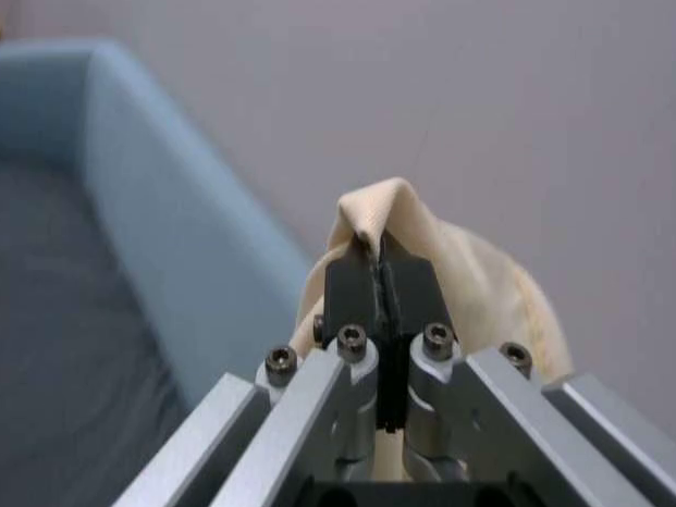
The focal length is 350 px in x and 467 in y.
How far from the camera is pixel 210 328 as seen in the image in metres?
0.804

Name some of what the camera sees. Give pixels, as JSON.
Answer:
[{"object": "cream garment", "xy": [470, 274]}]

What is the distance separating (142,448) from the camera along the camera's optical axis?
76.9 centimetres

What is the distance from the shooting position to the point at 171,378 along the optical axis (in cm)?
92.6

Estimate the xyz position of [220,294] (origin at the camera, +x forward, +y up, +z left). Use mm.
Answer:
(775, -67, 258)

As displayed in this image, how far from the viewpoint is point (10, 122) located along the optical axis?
46.94 inches

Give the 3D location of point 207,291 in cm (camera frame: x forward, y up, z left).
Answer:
(80.6, -6.4, 29.9)

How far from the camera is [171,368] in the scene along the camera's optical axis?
36.98 inches

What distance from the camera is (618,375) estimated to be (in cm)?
47.5

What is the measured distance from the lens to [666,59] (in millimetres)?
452

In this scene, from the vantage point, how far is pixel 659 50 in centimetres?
45.6
